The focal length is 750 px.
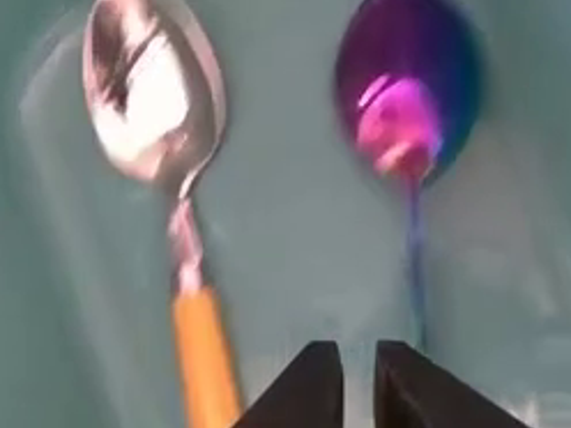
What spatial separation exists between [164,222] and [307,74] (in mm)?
65

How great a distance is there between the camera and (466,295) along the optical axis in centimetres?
21.8

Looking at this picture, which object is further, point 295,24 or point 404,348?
point 295,24

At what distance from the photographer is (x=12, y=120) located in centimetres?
24.7

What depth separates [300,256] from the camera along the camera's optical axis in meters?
0.229

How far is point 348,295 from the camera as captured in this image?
22.5 cm

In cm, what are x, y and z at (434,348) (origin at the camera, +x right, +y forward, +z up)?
(4.4, 21.8, -4.0)

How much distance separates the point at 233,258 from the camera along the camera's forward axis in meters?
0.233

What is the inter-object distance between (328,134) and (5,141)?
0.104 m

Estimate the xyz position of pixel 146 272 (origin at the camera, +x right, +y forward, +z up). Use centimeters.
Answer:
(-4.4, 23.8, -1.9)

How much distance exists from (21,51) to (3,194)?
0.048 meters

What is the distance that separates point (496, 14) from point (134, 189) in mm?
124

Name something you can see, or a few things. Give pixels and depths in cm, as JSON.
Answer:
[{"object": "purple spoon", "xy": [406, 79], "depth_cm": 21.8}, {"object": "orange-handled spoon", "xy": [164, 95], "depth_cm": 22.9}]

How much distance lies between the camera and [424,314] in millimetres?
218

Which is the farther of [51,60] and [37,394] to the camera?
[51,60]

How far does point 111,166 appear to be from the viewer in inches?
9.62

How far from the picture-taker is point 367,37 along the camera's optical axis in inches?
8.81

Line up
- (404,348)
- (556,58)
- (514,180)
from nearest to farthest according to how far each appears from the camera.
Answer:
(404,348) < (556,58) < (514,180)
